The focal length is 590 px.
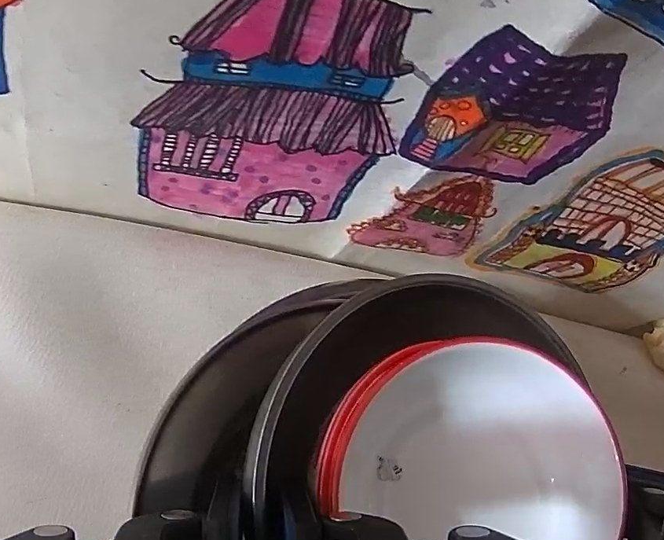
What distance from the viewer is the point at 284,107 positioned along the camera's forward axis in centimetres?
17.1

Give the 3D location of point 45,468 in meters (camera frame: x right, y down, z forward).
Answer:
(-0.093, 0.064, 0.168)

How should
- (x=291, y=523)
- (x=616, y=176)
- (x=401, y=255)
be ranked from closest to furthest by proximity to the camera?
(x=291, y=523) → (x=616, y=176) → (x=401, y=255)

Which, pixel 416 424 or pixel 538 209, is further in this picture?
pixel 538 209

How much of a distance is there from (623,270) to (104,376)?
225 millimetres

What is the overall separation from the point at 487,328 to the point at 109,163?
0.438 ft

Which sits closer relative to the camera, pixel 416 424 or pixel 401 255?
pixel 416 424

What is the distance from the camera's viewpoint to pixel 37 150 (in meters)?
0.179

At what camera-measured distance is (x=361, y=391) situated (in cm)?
14.4

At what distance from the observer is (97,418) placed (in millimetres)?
181

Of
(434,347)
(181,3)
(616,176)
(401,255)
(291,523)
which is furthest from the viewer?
(401,255)

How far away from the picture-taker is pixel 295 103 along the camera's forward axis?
169 millimetres

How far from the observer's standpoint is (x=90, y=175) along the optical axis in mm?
194

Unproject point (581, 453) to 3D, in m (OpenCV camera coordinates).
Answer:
(0.075, 0.051, 0.157)

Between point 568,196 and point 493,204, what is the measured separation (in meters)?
0.030

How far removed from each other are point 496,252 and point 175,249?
129 mm

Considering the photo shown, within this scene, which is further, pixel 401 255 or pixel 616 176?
pixel 401 255

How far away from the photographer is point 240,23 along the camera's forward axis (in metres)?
0.141

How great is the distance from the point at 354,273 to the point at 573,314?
120 millimetres

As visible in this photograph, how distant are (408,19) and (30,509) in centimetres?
18.4

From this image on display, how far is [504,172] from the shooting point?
19.6cm

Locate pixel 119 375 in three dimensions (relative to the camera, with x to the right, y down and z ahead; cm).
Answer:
(-7.3, 3.5, 19.1)

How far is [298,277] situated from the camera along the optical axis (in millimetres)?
235
